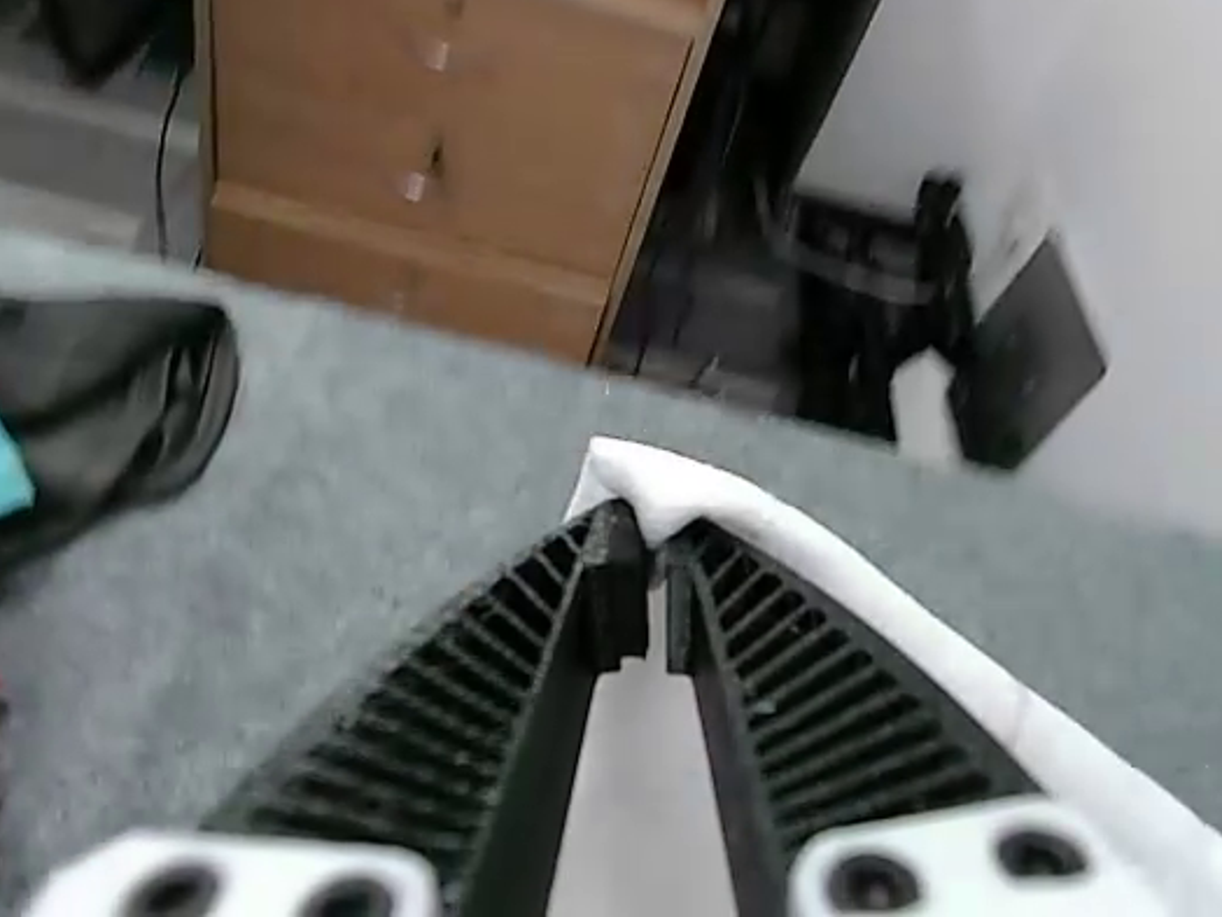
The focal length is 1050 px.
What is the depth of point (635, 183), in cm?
121.1
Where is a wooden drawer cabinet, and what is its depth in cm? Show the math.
Pixel: (416, 103)
Edge pixels: (204, 80), (693, 80)
Apparent size = 693 - 204 = 489 px
Physical size: about 52.6 cm
Distance from the camera = focal length * physical size / apparent size = 1050 * 52.6 / 489 = 112.9 cm
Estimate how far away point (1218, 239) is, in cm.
104.4
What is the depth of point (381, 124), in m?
1.172
